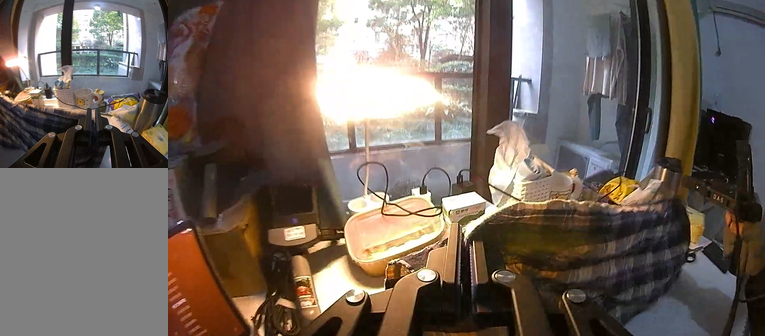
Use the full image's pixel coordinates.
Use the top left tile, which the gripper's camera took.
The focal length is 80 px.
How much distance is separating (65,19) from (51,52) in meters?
1.695

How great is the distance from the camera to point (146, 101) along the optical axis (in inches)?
7.46

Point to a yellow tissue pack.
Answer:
(159, 140)

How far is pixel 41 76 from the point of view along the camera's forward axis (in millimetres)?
2058

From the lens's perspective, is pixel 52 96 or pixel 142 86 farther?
pixel 142 86

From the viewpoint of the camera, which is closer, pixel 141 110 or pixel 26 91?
pixel 141 110

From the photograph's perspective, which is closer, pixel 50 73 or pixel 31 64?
pixel 31 64

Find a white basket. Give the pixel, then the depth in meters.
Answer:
(65, 97), 0.415 meters

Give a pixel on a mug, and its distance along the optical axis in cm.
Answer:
[85, 98], 41.0 cm

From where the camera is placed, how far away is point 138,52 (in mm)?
1666

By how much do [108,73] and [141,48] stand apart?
3.513ft

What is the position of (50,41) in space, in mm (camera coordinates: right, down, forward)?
(-857, -1056, 1813)

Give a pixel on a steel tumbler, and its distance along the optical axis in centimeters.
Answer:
[148, 109], 18.6 centimeters

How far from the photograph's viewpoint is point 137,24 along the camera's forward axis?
140.0cm

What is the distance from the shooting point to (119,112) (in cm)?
26.6

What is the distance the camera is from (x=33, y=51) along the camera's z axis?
167.5 cm

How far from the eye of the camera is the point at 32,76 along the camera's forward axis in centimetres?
190.9

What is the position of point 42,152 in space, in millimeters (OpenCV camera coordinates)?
(-36, 53, 45)

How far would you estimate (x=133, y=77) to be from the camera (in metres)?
1.773

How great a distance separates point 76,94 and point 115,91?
1.723 meters

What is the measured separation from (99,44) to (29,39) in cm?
177.7
